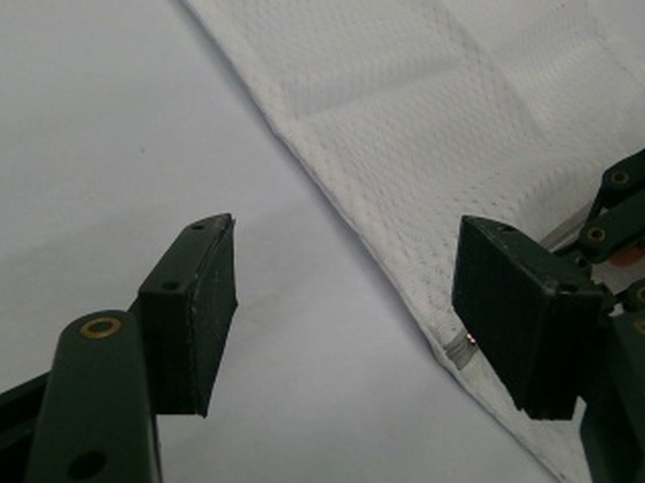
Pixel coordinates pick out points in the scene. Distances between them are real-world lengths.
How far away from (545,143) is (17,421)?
255mm

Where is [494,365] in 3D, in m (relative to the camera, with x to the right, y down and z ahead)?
(0.036, 0.026, 0.092)

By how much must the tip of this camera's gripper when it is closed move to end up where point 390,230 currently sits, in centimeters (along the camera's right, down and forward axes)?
(2.3, -0.7, 6.9)

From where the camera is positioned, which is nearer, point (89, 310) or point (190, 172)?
point (89, 310)

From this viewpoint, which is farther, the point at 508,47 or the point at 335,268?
the point at 508,47

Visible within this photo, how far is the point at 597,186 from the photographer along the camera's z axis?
0.763 ft

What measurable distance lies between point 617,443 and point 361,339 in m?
0.100

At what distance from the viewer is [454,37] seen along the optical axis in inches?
9.86

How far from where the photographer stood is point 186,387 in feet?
0.247

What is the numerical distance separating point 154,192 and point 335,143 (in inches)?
3.07

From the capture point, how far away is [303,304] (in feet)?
0.515

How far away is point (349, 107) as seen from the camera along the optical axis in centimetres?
20.1

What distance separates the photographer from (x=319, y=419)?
14.2cm

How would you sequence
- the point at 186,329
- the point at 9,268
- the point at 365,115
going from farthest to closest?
the point at 365,115 → the point at 9,268 → the point at 186,329

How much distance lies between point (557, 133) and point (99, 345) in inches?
10.13

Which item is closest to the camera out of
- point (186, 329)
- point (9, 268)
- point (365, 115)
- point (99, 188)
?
point (186, 329)

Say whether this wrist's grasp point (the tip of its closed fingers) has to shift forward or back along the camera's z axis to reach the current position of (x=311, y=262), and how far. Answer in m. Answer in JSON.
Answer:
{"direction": "forward", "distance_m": 0.053}

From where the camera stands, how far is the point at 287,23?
20.9 centimetres

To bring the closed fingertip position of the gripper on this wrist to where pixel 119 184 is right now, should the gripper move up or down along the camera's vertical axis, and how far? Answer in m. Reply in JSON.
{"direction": "up", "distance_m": 0.022}

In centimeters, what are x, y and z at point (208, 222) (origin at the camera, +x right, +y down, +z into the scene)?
(-2.6, -0.4, 9.9)

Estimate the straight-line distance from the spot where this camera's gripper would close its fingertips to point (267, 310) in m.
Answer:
0.051

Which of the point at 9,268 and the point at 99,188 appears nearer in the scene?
the point at 9,268

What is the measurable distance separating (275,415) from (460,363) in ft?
0.238

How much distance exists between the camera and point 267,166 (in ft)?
0.576

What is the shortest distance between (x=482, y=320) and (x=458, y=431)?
81 mm

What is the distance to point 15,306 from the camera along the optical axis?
0.407ft

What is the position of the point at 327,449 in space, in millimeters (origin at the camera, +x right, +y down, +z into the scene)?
(1, 67, 139)
